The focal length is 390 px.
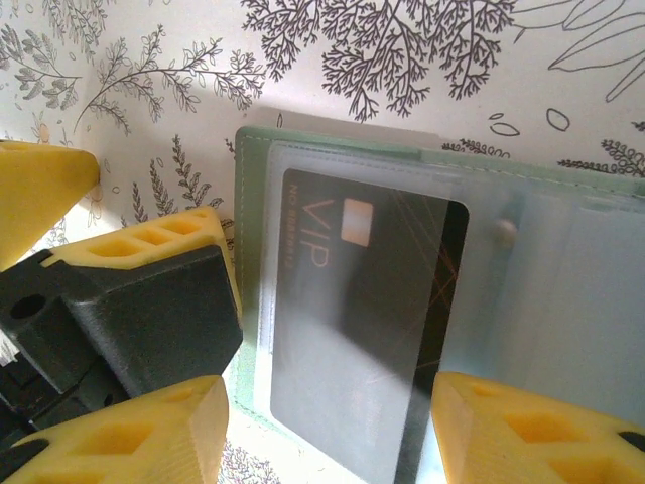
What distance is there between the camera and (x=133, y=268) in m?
0.092

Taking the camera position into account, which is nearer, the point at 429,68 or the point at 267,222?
the point at 429,68

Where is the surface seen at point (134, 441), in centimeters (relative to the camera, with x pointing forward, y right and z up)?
(7.2, -3.5, -3.7)

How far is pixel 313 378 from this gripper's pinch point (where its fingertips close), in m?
0.035

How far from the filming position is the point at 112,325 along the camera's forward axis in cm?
8.8

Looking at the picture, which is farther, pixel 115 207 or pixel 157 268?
pixel 115 207

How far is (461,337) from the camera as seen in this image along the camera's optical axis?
0.315 feet

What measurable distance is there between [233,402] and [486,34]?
0.152 m

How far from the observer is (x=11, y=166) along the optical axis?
15.2cm

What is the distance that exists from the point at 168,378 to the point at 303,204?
0.203 feet

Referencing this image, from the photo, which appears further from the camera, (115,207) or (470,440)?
(115,207)

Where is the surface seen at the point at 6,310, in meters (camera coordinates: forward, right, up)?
(0.084, -0.069, -0.015)

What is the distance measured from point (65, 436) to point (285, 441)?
0.315 feet

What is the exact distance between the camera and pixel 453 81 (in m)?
0.091

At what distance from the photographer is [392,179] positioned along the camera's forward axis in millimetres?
96

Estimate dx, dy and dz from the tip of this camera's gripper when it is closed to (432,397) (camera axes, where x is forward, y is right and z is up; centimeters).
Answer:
(0.1, 2.5, -0.2)

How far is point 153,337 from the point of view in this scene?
99 mm

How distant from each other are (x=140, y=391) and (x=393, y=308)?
0.070 metres

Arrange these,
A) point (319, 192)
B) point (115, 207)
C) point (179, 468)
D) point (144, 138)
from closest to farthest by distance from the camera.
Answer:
point (179, 468), point (319, 192), point (144, 138), point (115, 207)

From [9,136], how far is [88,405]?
228 millimetres

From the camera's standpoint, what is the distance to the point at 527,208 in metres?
0.083

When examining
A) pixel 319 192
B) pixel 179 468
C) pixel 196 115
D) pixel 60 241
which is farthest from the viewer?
pixel 60 241

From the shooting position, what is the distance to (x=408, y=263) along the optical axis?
0.099 m

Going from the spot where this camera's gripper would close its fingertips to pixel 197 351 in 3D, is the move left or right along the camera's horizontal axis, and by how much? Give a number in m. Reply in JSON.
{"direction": "left", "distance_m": 0.039}

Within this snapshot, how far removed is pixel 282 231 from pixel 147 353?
5.0 centimetres

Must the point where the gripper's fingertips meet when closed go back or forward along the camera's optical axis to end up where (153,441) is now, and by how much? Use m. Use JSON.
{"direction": "back", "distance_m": 0.030}

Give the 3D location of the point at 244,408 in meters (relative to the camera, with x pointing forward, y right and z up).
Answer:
(0.156, -0.032, -0.066)
